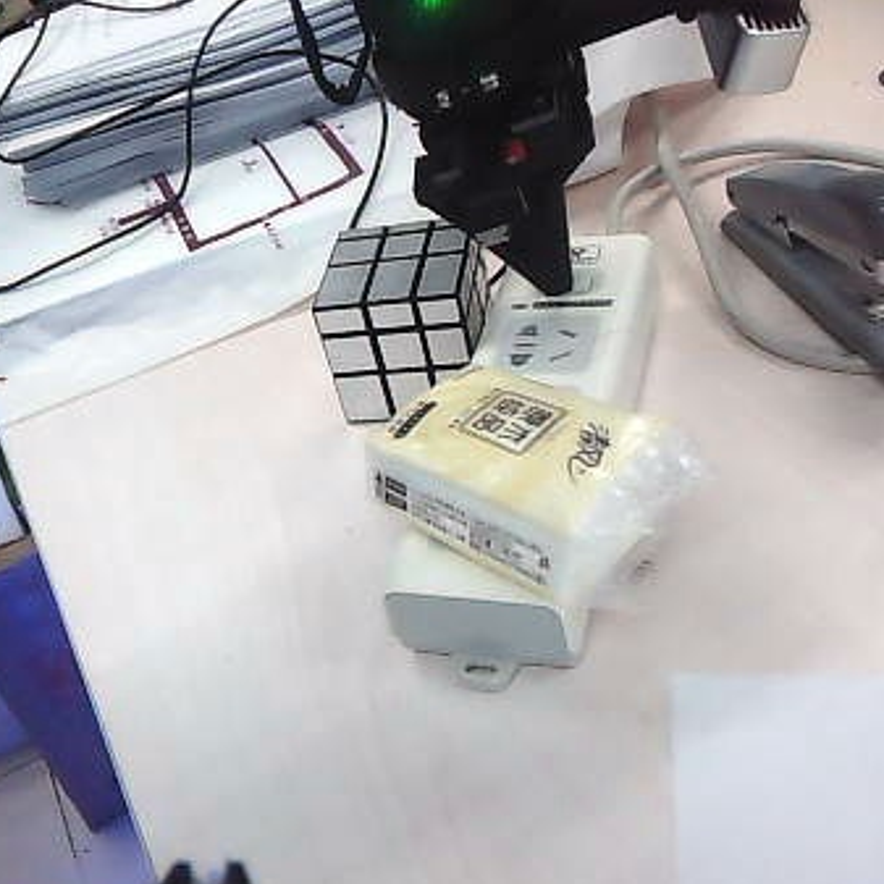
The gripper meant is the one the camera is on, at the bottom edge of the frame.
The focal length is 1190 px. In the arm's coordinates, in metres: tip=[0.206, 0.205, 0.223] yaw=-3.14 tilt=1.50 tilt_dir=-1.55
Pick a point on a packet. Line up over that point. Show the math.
Packet: pixel (518, 473)
Going straight down, the gripper lands: below the picture
Gap right in the picture ≈ 0.029 m
Gap up in the picture ≈ 0.209 m
Picture right, in the arm's axes = (cos(yaw), sin(yaw)) = (cos(-3.14), sin(-3.14)) = (-1.000, -0.002)
Picture up, in the arm's axes = (-sin(yaw), cos(yaw)) = (0.002, -1.000)
Move = gap right * picture right + gap up * picture up = 0.029 * (-1.000, -0.002) + 0.209 * (0.002, -1.000) = (-0.029, -0.209) m
Goal = tip + move = (0.206, 0.205) + (-0.029, -0.209) = (0.177, -0.004) m
Distance to move = sqrt((-0.029)^2 + (-0.209)^2) = 0.211 m
Already lined up (within 0.02 m)? 0.211 >= 0.02, so no
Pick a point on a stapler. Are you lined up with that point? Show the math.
Stapler: pixel (853, 258)
Going straight down, the gripper lands: below the picture
Gap right in the picture ≈ 0.159 m
Gap up in the picture ≈ 0.328 m
Picture right, in the arm's axes = (cos(yaw), sin(yaw)) = (cos(-3.14), sin(-3.14)) = (-1.000, -0.002)
Picture up, in the arm's axes = (-sin(yaw), cos(yaw)) = (0.002, -1.000)
Move = gap right * picture right + gap up * picture up = 0.159 * (-1.000, -0.002) + 0.328 * (0.002, -1.000) = (-0.158, -0.328) m
Goal = tip + move = (0.206, 0.205) + (-0.158, -0.328) = (0.048, -0.123) m
Distance to move = sqrt((-0.158)^2 + (-0.328)^2) = 0.364 m
Lined up (within 0.02 m)? 0.364 >= 0.02, so no
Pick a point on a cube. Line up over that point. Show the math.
Cube: pixel (400, 318)
Going straight down, the gripper lands: below the picture
Gap right in the picture ≈ -0.003 m
Gap up in the picture ≈ 0.325 m
Picture right, in the arm's axes = (cos(yaw), sin(yaw)) = (cos(-3.14), sin(-3.14)) = (-1.000, -0.002)
Picture up, in the arm's axes = (-sin(yaw), cos(yaw)) = (0.002, -1.000)
Move = gap right * picture right + gap up * picture up = -0.003 * (-1.000, -0.002) + 0.325 * (0.002, -1.000) = (0.004, -0.325) m
Goal = tip + move = (0.206, 0.205) + (0.004, -0.325) = (0.210, -0.120) m
Distance to move = sqrt(0.004^2 + (-0.325)^2) = 0.325 m
Already lined up (within 0.02 m)? 0.325 >= 0.02, so no
